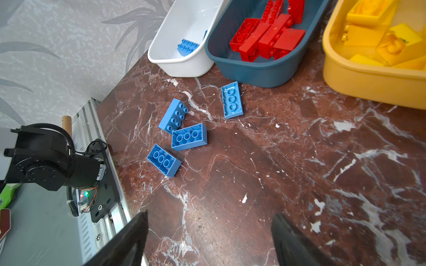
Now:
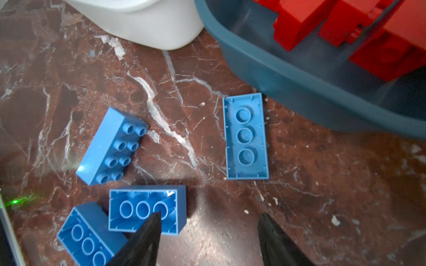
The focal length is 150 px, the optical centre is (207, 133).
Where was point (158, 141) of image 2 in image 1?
[193, 114]
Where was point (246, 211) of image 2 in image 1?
[236, 133]
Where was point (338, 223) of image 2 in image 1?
[278, 126]
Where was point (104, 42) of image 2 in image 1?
[168, 81]
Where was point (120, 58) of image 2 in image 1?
[175, 85]
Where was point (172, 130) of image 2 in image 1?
[199, 108]
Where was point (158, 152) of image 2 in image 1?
[193, 119]
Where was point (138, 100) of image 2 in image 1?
[184, 100]
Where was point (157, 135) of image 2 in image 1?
[192, 112]
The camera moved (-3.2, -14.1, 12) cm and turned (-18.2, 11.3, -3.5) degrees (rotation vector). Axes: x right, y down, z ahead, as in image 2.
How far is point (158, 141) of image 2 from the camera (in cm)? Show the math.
In image 1: (193, 114)
Lens distortion: small
With the camera's turn undone = (193, 114) rotated by (18.2, -11.3, 3.5) degrees = (162, 58)
Disparity in y = 58 − 141 = -83 px
Pixels from centre = 58 − 133 = -75 px
Depth = (focal length × move down − pixels from centre × move ahead) ÷ disparity = (150 × (-14.1) − (-75) × 12) ÷ (-83) = (-2115 − (-900)) ÷ (-83) = -1215 ÷ (-83) = 14.6 cm
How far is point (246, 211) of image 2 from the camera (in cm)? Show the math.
In image 1: (236, 133)
Lens distortion: small, but non-square pixels can throw off triangulation
Estimated depth ≈ 12.7 cm
